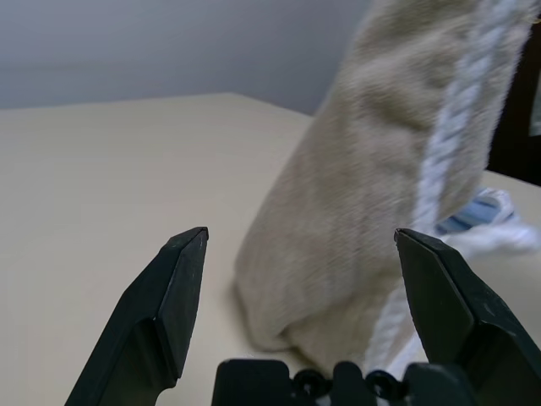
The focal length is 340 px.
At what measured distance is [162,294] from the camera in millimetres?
78

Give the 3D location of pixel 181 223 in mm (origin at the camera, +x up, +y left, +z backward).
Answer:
(-18, 105, -391)

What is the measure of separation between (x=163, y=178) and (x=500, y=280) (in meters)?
0.443

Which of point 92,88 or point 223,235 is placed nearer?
point 223,235

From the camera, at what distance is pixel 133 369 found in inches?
2.71

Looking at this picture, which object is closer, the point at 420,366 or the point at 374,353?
the point at 420,366

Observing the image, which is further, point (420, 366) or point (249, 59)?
point (249, 59)

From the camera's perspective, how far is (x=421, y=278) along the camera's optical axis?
9.8 cm

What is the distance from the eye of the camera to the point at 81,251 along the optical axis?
0.332 metres

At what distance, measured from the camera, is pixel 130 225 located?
380 millimetres

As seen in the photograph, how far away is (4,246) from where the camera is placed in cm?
32.9

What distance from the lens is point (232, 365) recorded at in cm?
6.1

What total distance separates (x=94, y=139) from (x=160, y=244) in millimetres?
393

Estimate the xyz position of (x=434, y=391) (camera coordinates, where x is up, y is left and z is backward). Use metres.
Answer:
(-0.031, -0.028, -0.057)

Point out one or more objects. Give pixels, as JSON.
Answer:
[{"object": "towel", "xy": [379, 185]}]

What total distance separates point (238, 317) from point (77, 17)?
37.46 inches

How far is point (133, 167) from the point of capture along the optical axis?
529 millimetres

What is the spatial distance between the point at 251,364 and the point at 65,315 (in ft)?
0.854
